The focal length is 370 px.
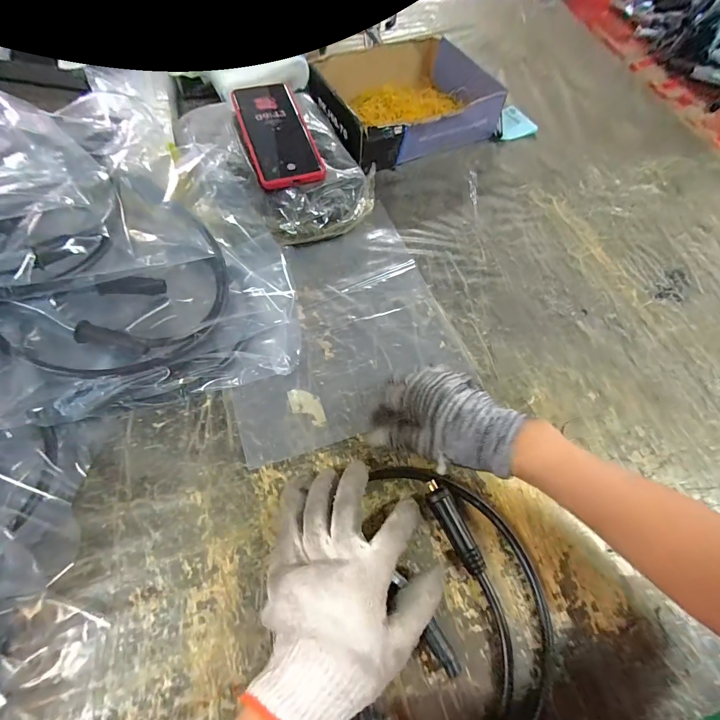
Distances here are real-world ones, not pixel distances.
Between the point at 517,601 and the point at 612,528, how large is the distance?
11.2 centimetres

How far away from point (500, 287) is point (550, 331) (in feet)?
0.261

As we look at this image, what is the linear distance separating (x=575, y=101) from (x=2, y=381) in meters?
0.937

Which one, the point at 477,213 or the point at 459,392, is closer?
the point at 459,392

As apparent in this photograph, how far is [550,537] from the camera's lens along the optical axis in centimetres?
33.4

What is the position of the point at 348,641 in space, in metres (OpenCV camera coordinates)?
(-0.007, 0.183, 0.241)

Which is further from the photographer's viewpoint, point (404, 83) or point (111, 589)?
point (404, 83)

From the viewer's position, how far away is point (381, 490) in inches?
13.50

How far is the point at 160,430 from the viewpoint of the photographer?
1.169ft

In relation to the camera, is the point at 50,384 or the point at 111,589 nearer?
the point at 111,589

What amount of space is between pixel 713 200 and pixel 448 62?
0.473 m

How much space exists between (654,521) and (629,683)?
0.507ft

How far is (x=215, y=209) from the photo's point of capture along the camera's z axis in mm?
414

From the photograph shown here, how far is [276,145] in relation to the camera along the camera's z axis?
0.448m

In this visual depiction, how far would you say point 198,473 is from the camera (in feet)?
1.112

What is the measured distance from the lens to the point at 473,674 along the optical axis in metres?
0.283

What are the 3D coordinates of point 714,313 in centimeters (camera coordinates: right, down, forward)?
(44.5, -5.9, 46.4)

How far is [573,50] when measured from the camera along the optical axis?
769 mm

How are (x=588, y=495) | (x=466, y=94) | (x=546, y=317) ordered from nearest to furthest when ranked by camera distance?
(x=588, y=495)
(x=546, y=317)
(x=466, y=94)

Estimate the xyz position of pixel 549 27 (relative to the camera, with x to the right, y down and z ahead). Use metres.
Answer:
(0.412, -0.723, 0.805)

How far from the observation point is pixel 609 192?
1.841ft

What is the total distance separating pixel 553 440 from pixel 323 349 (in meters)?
0.237

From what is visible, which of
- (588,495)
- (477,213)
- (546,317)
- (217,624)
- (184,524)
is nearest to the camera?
(588,495)
